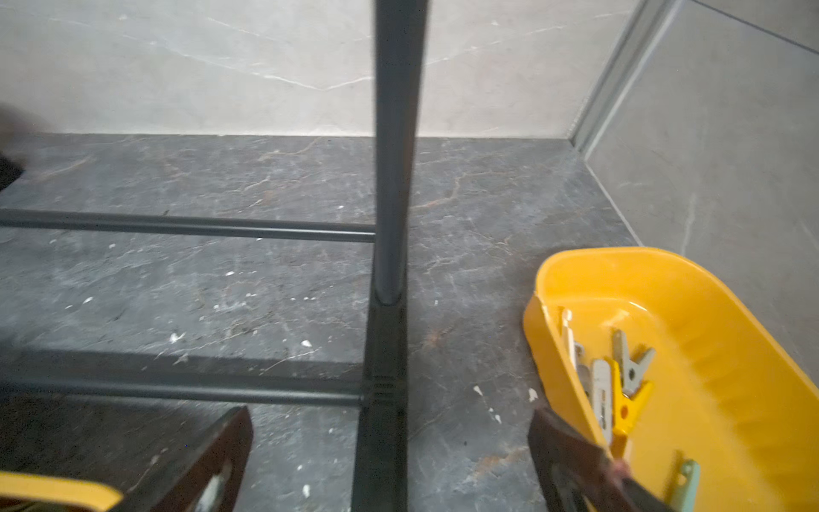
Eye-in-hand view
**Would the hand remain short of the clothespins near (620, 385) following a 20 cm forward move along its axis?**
no

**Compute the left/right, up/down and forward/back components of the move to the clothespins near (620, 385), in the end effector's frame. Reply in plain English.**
Go 18.8 cm to the right, 11.0 cm down and 10.9 cm forward.

